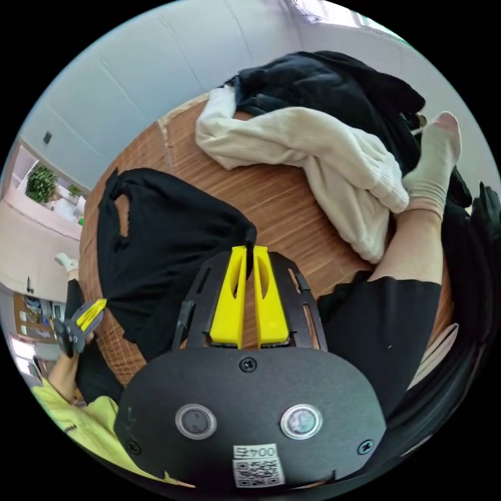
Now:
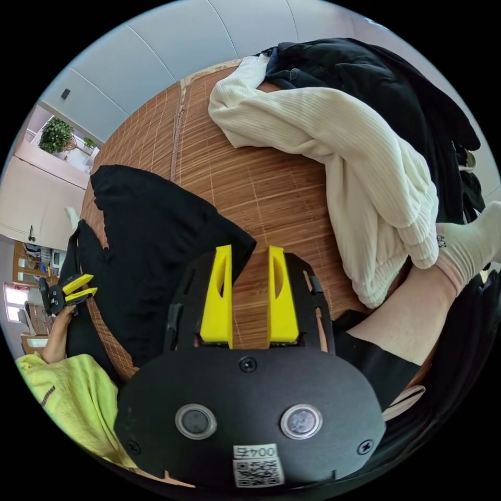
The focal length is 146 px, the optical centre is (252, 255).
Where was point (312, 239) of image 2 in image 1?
[310, 223]
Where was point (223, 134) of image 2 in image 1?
[214, 161]
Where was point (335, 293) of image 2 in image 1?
[342, 260]
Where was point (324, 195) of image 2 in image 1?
[309, 189]
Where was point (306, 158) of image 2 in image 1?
[288, 166]
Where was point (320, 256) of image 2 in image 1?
[320, 234]
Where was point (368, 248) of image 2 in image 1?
[354, 212]
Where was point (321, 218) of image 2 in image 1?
[311, 205]
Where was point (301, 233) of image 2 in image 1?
[300, 221]
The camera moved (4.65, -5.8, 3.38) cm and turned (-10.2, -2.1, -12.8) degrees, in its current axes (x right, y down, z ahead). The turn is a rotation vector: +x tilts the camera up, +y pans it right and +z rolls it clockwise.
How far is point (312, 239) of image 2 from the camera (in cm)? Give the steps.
In image 1: (310, 223)
Lens distortion: small
Without the rotation = (310, 223) rotated by (10.2, 2.1, 12.8) degrees = (328, 209)
Disparity in y = 209 - 239 = -30 px
Pixels from centre = 209 - 255 = -46 px
Depth = (focal length * move down - pixels from centre * move ahead) / disparity = (146 * (-5.8) - (-46) * 3.38) / (-30) = (-846.8 - (-155.48)) / (-30) = -691.32 / (-30) = 23.0 cm
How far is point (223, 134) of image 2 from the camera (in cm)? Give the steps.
In image 1: (214, 161)
Lens distortion: too large to triangulate
Estimated depth ~ 29.5 cm
